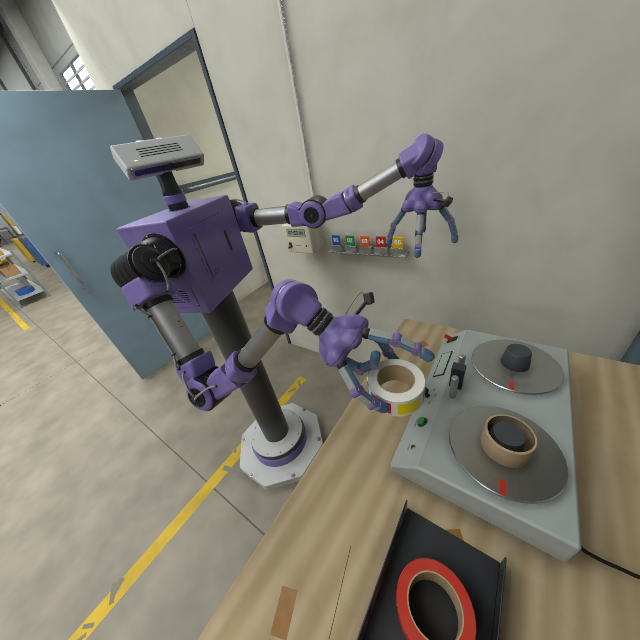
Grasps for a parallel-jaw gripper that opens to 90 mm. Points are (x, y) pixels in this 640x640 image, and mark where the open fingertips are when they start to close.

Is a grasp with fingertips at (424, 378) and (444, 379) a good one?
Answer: No

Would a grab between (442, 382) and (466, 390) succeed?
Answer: Yes

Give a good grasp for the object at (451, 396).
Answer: [[443, 385], [464, 387]]

